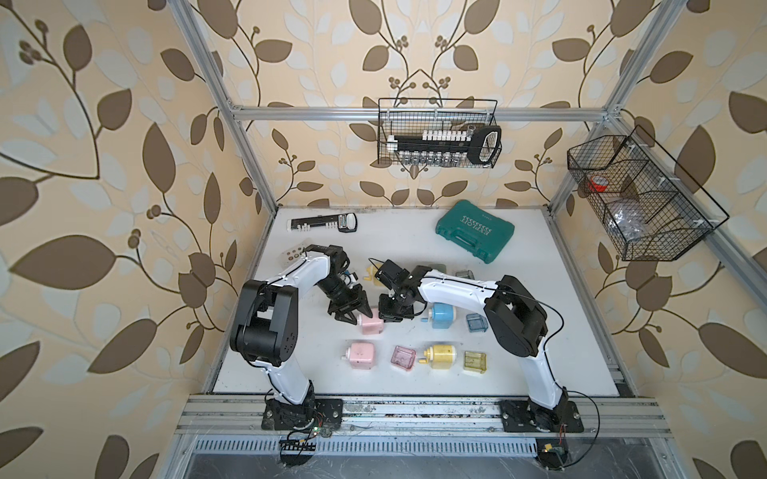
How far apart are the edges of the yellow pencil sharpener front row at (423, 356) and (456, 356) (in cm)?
8.8
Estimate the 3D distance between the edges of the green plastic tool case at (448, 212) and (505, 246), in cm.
25.0
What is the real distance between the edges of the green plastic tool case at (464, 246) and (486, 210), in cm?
18.0
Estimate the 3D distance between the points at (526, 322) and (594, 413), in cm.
39.3
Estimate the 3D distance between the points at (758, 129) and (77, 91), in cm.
123.6
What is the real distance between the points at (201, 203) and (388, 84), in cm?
64.3
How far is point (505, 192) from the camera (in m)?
1.205
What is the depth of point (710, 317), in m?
0.650
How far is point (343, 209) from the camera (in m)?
1.242
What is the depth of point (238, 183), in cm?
102.9
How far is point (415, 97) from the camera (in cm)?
90.5
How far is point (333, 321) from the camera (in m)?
0.808
